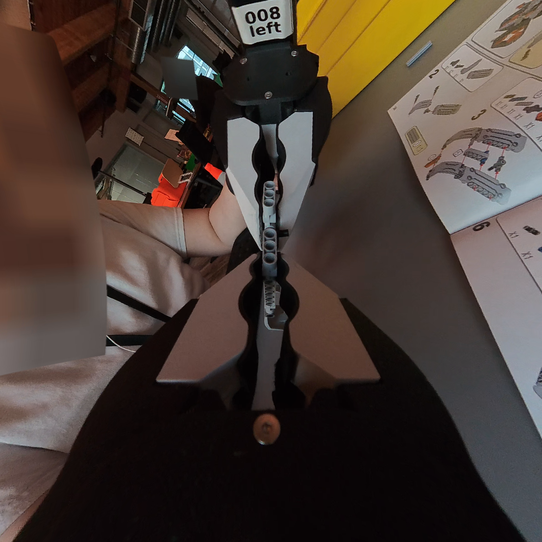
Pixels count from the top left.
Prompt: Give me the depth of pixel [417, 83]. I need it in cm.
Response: about 22.1 cm

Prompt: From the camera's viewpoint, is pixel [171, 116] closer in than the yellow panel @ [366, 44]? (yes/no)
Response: no

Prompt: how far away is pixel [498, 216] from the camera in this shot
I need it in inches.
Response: about 4.9 in

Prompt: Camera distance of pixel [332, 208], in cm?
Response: about 25.3 cm

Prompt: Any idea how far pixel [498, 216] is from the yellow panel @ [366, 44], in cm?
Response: about 26.2 cm

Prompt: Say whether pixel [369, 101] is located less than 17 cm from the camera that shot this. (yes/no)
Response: no

